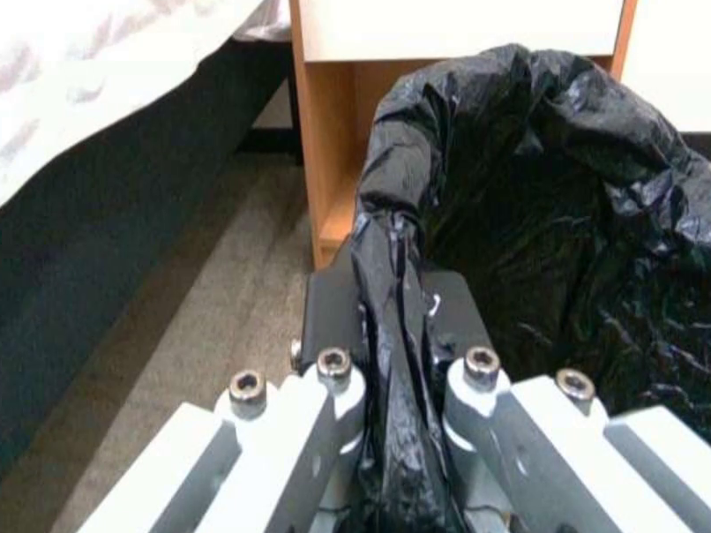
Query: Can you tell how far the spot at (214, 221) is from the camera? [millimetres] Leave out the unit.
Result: 876
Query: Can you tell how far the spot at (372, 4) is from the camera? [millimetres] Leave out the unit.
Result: 519
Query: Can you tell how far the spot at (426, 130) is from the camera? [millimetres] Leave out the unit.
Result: 150
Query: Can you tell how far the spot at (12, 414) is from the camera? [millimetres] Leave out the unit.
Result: 289
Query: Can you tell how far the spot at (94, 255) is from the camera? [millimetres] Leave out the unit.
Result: 354
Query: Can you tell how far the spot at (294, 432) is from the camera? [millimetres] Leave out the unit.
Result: 78
